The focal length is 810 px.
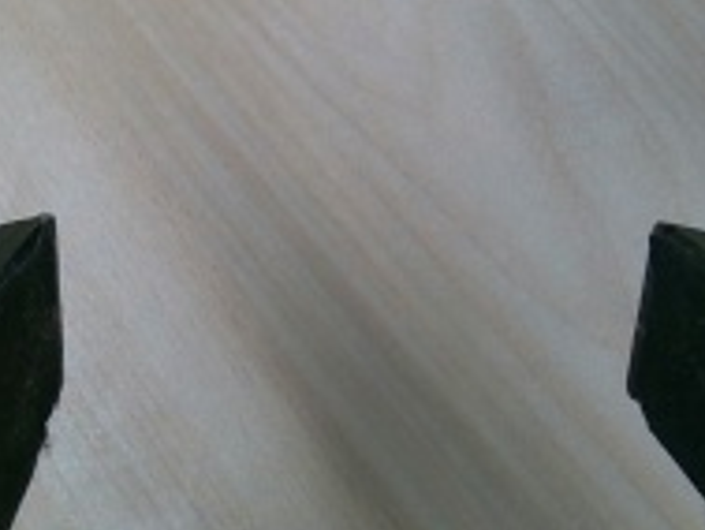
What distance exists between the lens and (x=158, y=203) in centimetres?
15.3

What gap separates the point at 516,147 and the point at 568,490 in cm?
6.3

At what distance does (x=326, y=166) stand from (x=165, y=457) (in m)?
0.063

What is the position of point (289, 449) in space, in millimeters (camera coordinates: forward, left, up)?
(153, 12, -34)

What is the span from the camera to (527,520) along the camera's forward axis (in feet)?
0.505

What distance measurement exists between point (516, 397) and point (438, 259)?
29mm

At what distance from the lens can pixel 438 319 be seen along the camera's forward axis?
15.4 cm

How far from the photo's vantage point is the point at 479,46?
0.155m

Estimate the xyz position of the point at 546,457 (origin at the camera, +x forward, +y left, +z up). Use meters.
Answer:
(0.154, -0.035, -0.035)

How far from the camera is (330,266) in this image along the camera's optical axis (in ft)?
0.503

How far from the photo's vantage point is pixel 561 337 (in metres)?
0.154

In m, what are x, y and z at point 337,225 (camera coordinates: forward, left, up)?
(0.153, 0.003, 0.008)

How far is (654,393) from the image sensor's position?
0.315 ft

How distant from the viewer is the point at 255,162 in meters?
0.153

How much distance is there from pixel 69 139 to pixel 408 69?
0.067 m

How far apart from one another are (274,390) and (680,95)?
0.308 ft

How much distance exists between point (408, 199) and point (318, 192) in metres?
0.017

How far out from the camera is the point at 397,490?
15.3 centimetres
